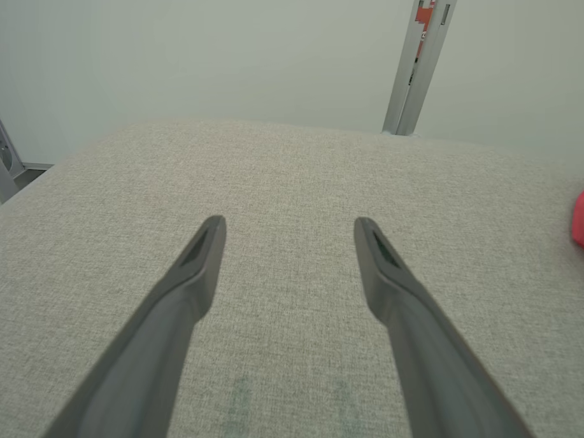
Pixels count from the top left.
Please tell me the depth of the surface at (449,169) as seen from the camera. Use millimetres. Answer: 327 millimetres
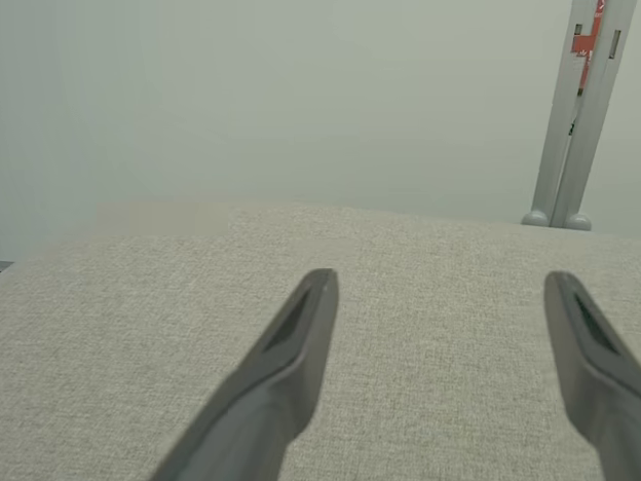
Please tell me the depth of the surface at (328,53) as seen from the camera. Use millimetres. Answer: 670 millimetres
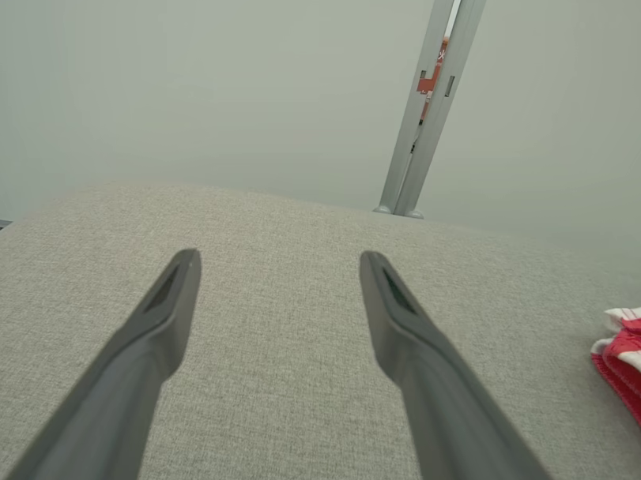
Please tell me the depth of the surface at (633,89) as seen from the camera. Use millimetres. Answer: 698 millimetres
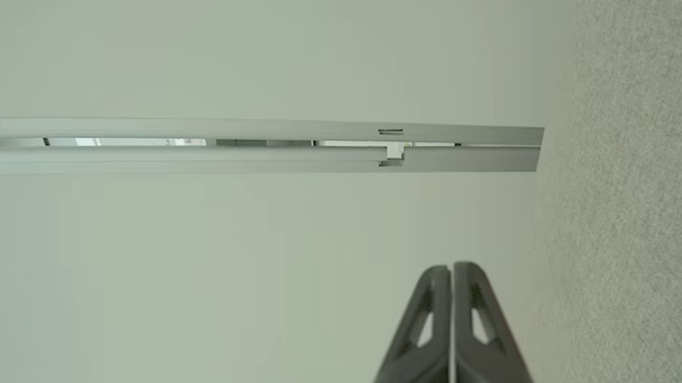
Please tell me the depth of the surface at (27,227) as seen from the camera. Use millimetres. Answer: 884 millimetres
